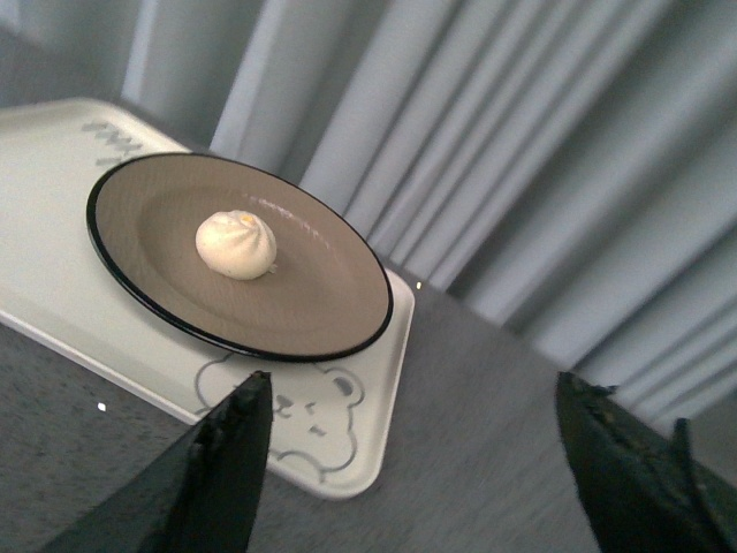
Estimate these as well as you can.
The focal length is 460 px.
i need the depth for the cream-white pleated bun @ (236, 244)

32.2 cm.

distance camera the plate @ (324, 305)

36.2 cm.

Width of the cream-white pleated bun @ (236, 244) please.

5.6 cm.

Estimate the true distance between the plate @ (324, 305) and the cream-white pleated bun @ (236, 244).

8.3 cm.

